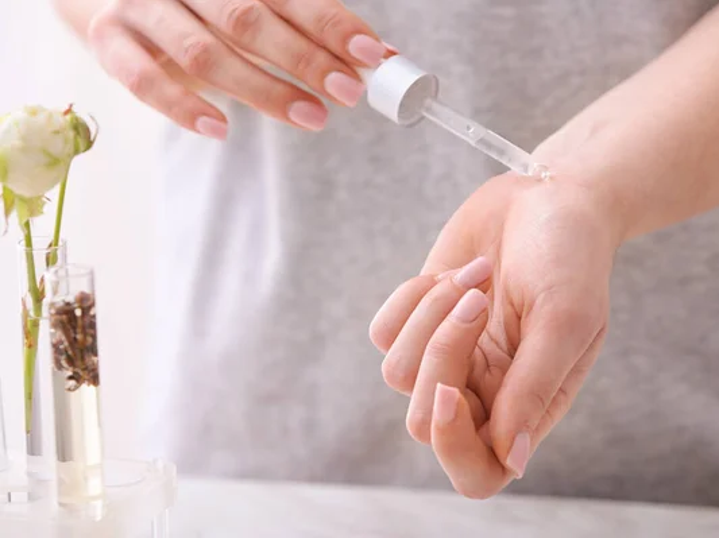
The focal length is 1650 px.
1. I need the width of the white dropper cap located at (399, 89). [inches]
approx. 0.8 in
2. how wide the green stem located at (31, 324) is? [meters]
approx. 0.004 m
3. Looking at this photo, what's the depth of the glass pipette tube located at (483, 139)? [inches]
approx. 24.1 in
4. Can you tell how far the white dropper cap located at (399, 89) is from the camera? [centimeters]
approx. 57.9 cm
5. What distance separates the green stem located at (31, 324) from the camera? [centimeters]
approx. 57.9 cm
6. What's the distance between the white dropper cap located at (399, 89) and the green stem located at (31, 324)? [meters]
approx. 0.153 m
